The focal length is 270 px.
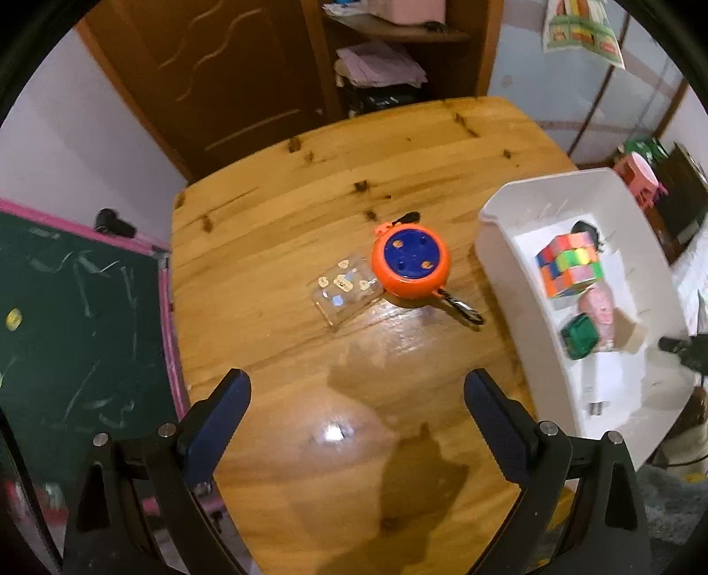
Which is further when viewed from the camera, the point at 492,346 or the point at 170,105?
the point at 170,105

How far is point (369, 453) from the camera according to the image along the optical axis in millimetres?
225

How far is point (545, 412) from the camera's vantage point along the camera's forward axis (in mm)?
194

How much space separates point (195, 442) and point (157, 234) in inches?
44.89

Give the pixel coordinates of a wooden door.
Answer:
(213, 75)

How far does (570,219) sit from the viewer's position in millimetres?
272

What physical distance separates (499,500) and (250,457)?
0.864ft

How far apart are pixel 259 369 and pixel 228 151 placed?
1337 millimetres

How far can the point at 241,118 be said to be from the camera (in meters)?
1.01

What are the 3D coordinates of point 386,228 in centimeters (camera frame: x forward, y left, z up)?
(27.4, -3.3, 6.9)

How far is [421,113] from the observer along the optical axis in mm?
363

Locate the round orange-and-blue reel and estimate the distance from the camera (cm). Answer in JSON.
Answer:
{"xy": [410, 260], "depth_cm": 24.6}

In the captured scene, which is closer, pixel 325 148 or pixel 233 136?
pixel 325 148

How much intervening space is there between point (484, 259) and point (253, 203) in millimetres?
291

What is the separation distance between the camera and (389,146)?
341 mm

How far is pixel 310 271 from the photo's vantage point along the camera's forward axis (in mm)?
291

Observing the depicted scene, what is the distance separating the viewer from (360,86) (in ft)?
2.46

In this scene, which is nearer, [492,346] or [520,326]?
[520,326]

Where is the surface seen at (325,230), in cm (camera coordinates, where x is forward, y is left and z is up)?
(30.5, 3.3, 7.5)

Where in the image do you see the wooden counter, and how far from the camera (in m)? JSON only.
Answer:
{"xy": [275, 230], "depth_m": 0.314}
